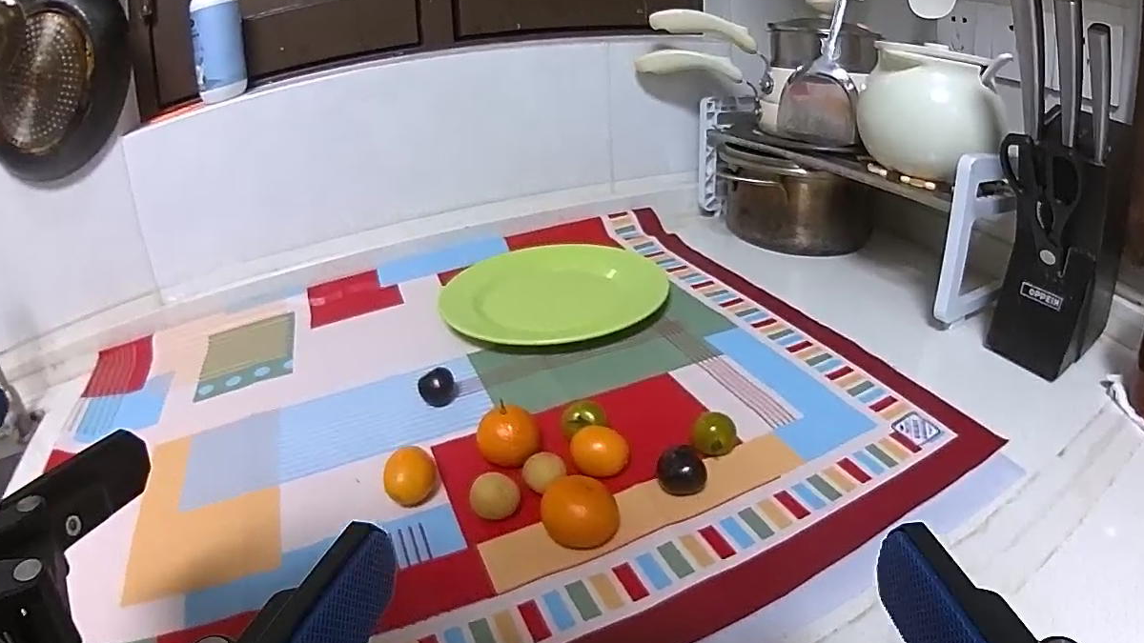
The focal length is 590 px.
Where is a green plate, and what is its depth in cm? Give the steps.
Position in the image: (572, 291)
Edges: (439, 304), (668, 285)
Span in the image = √((668 - 439)² + (304 - 285)²) = 230 px
Physical span ≈ 21.8 cm
Distance = focal length · physical span / span in the image = 590 · 21.8 / 230 = 55.9 cm
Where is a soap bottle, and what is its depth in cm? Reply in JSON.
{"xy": [217, 3], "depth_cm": 41.3}
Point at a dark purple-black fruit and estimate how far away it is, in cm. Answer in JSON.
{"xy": [684, 476], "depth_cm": 33.0}
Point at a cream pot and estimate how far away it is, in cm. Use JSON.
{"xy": [927, 107], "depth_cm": 44.9}
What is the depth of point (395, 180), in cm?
60.8
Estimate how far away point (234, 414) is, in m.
0.411
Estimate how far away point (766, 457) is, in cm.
36.9
